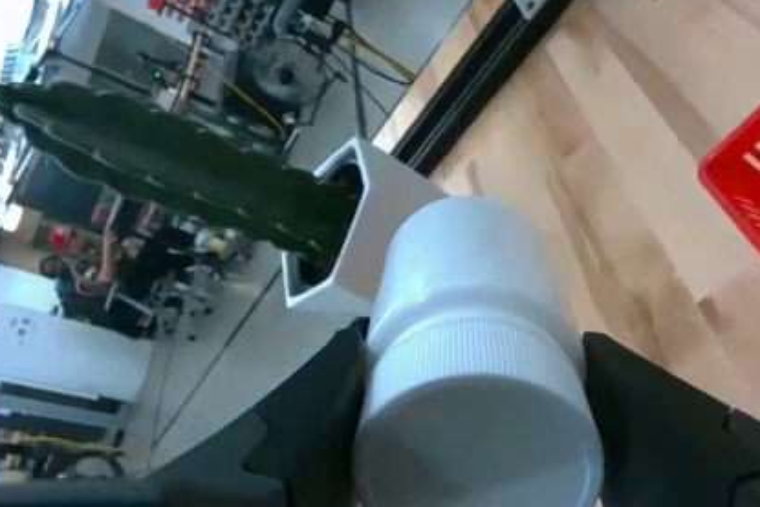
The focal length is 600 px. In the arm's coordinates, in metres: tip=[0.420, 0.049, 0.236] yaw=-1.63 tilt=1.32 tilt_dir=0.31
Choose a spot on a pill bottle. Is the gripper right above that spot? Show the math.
Pill bottle: pixel (467, 377)
Spot straight below the gripper: (473, 358)
Gap right in the picture ≈ 0.021 m
Gap up in the picture ≈ -0.023 m
Picture right, in the arm's axes = (cos(yaw), sin(yaw)) = (cos(-1.63), sin(-1.63)) = (-0.059, -0.998)
Picture up, in the arm's axes = (-sin(yaw), cos(yaw)) = (0.998, -0.059)
Move = gap right × picture right + gap up × picture up = 0.021 × (-0.059, -0.998) + (-0.023) × (0.998, -0.059) = (-0.024, -0.020) m
New position = tip + move = (0.420, 0.049) + (-0.024, -0.020) = (0.396, 0.029) m
Length of the move = √((-0.024)² + (-0.020)²) = 0.031 m
Lined up (within 0.02 m)? 0.031 ≥ 0.02, so no
